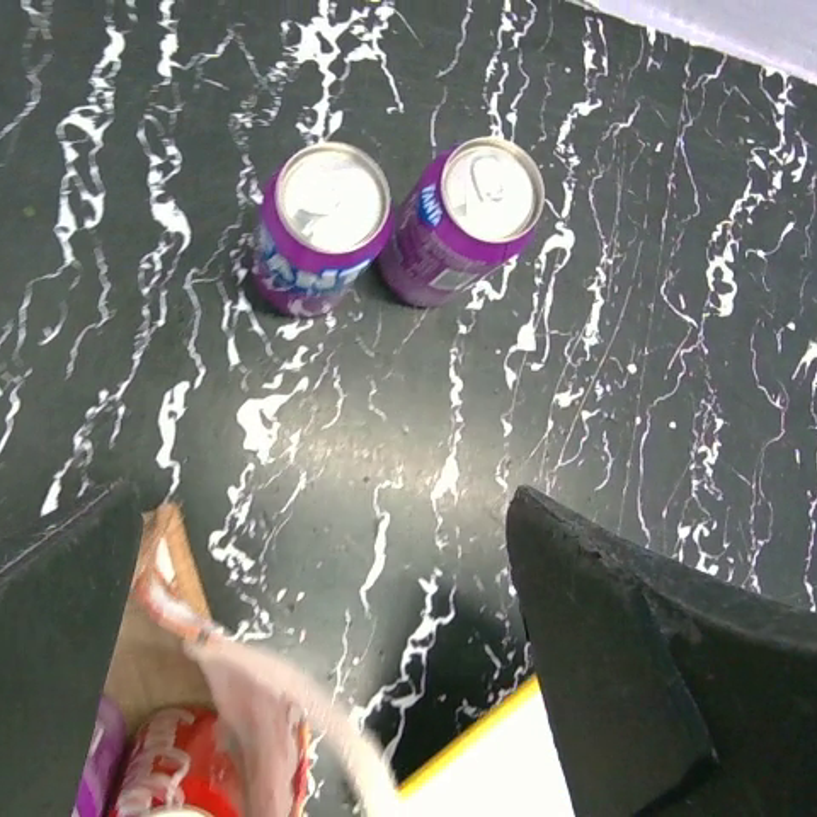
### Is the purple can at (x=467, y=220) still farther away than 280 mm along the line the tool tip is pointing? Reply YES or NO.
NO

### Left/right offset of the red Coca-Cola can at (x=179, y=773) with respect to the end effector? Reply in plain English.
65 mm left to line up with the red Coca-Cola can at (x=179, y=773).

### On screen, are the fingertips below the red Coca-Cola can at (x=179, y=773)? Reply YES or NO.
NO.

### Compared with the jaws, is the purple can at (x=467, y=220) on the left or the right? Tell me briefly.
From what I can see, right.

